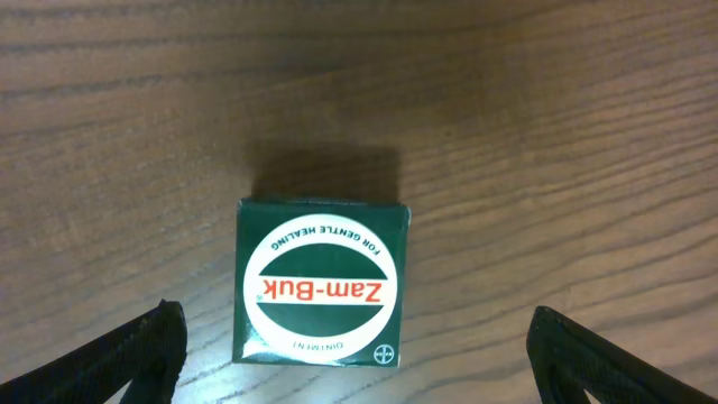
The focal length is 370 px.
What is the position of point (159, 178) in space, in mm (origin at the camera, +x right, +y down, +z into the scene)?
(-80, -9, 148)

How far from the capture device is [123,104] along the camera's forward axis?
0.144m

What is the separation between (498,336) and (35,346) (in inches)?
7.94

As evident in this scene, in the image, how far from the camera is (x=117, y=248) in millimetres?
150

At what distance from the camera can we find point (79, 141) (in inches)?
5.67

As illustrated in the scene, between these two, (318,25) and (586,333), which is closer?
(586,333)

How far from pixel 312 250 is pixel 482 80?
0.102m

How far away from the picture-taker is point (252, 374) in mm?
161

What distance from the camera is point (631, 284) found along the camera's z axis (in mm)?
173

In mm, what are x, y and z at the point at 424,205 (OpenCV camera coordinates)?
(30, 2, 159)

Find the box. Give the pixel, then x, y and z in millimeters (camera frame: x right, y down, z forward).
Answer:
(322, 284), at (-12, 30, 131)

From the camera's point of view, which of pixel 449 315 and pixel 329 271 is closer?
pixel 329 271

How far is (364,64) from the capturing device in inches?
5.94

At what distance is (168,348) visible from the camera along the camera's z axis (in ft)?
0.289

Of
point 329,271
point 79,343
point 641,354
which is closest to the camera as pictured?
point 329,271

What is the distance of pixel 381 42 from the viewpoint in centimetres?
15.1

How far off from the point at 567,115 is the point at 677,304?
110 millimetres

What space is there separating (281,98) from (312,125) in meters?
0.017
